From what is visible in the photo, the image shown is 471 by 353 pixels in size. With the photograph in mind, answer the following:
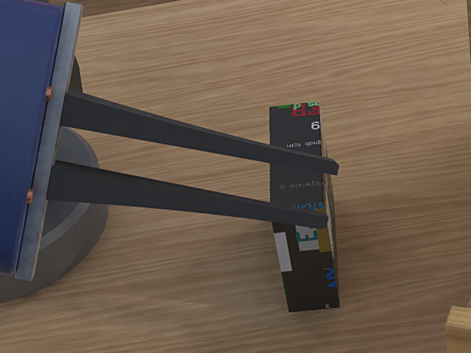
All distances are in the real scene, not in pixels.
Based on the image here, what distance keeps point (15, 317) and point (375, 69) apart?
28.7 centimetres

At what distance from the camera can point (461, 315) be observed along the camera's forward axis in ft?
2.192

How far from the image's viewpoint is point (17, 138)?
493 mm

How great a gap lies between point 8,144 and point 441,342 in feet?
1.221

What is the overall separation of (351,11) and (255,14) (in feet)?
0.217

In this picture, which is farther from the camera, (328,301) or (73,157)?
(73,157)

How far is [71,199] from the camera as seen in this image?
50.6 cm

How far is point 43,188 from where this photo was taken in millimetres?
512

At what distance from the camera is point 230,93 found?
38.98 inches

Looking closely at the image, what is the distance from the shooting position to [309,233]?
796 millimetres

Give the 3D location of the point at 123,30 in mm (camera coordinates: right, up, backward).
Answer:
(-78, 101, -1062)

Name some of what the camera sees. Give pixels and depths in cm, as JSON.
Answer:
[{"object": "box", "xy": [308, 191], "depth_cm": 79.4}]

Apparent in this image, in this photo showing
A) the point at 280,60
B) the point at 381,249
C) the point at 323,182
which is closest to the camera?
the point at 323,182

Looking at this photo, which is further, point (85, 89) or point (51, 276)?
point (85, 89)

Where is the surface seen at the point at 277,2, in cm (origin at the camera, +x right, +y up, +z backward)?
(2.9, 12.0, -105.8)

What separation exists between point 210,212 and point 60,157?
41.0 centimetres

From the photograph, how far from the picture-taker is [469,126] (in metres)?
0.930

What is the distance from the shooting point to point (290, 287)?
0.823 m
